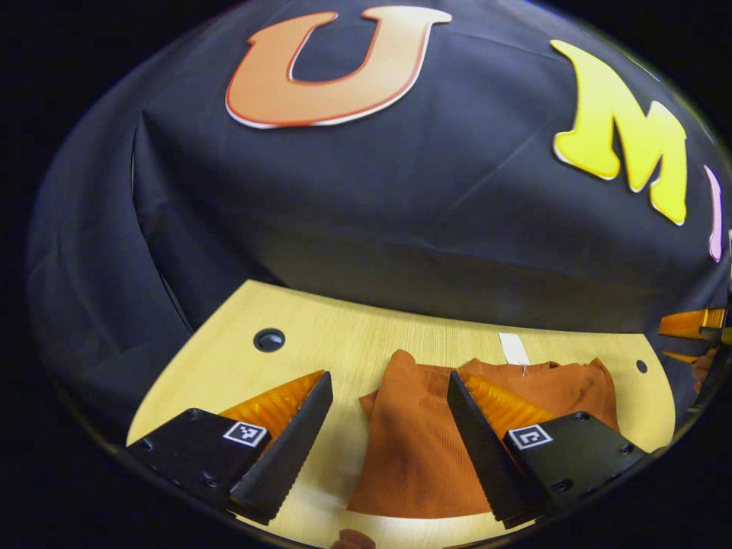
Operator: Find the distance between the surface at (420,431) and the camera. (Unit: cm) Answer in JSON.
Robot: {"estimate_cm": 21.5}
Operator: Can you tell how far the surface at (393,136) is from the camera? (Unit: cm) Answer in JSON.
Robot: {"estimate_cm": 20.8}
Operator: The surface at (431,268) and the surface at (393,136): distance? (Unit: cm) Answer in JSON.
Robot: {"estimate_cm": 19.6}
